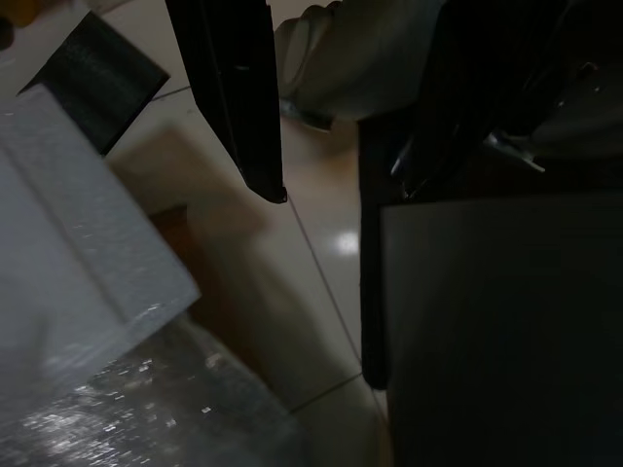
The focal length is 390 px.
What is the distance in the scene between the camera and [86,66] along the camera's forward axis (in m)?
0.557

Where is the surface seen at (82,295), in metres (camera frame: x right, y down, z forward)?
(-0.148, 0.035, 0.247)

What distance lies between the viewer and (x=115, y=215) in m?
0.272

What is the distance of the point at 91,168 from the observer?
11.10 inches

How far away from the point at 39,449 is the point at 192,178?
1.500 feet

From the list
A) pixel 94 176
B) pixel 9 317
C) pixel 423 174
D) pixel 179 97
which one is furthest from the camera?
pixel 179 97

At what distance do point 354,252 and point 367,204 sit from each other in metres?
0.089

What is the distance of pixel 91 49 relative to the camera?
1.826 ft

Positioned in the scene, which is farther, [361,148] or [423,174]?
[361,148]

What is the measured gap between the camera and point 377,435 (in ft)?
2.388

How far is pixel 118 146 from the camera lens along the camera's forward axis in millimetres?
586

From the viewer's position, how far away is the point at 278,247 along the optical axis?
2.172 feet

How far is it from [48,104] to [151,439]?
0.260 meters

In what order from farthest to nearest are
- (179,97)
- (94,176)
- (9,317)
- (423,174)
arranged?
1. (179,97)
2. (94,176)
3. (9,317)
4. (423,174)

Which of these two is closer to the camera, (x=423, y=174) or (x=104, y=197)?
(x=423, y=174)

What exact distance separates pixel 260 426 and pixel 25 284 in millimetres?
211

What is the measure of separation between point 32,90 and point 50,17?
1.177 feet

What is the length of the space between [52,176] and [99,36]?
402 mm

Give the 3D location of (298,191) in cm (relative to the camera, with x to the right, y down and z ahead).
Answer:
(-2.3, -8.5, 66.4)

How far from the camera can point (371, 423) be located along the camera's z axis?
28.53 inches

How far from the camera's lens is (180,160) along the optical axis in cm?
61.0

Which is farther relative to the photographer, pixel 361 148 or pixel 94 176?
pixel 361 148

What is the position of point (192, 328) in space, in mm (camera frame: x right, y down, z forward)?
(-94, 69, 302)
